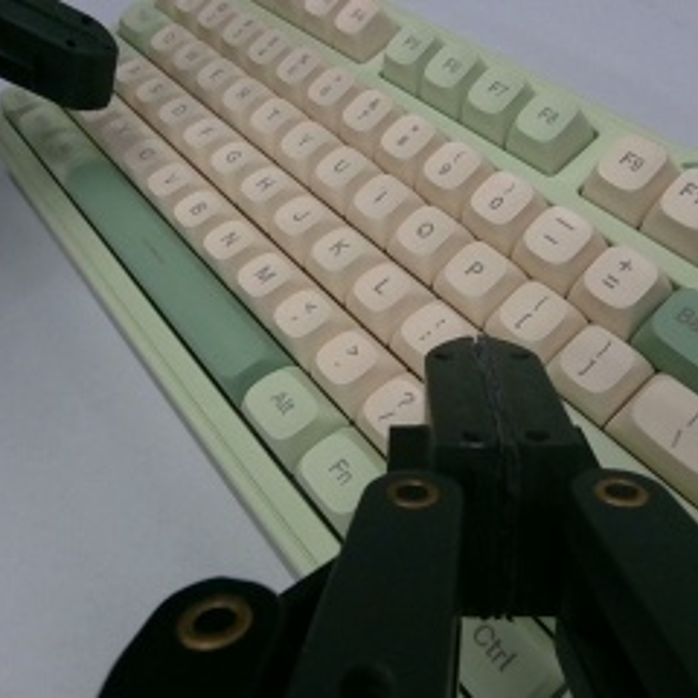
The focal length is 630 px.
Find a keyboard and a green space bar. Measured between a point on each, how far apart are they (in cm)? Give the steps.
Keyboard: at (338, 196), depth ≈ 18.1 cm
Green space bar: at (239, 356), depth ≈ 15.9 cm
Gap in the image plane ≈ 5.1 cm
Depth gap = 18.1 − 15.9 = 2.2 cm
Straight-line distance = √(gap in the image plane² + depth gap²) = √(5.1² + 2.2²) = 5.6 cm
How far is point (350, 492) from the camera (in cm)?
13.4
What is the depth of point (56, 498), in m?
0.178
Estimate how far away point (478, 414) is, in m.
0.076
